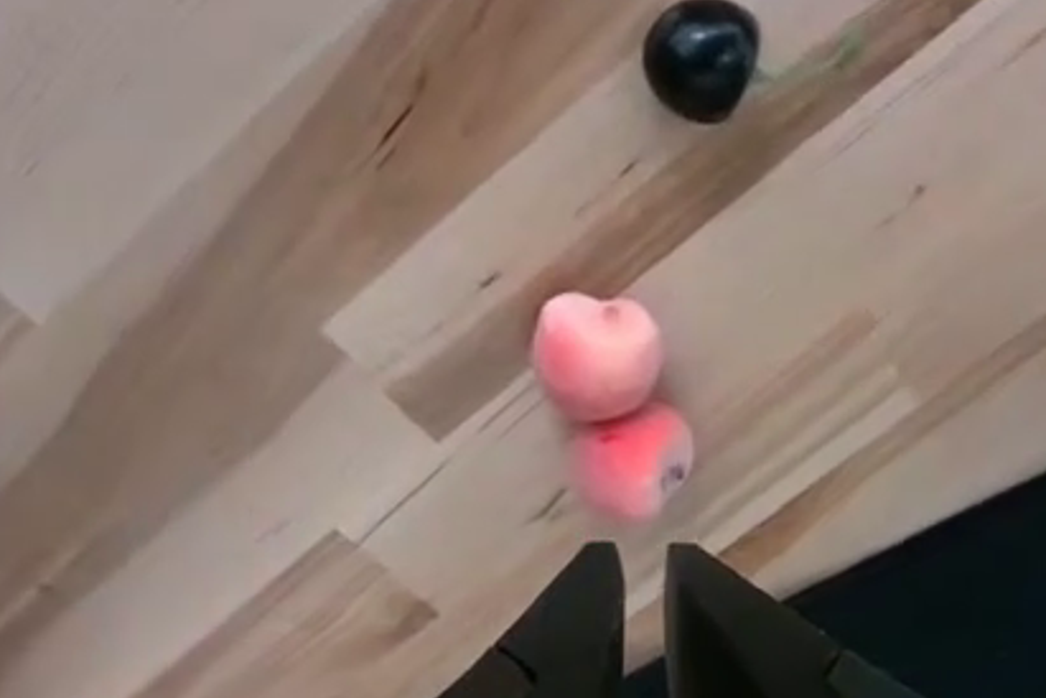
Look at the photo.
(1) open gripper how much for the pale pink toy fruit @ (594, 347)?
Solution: around 1.2 inches
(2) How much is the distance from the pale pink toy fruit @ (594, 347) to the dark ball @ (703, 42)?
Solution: around 2.7 inches
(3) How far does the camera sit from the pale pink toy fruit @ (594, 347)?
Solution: around 7.6 inches
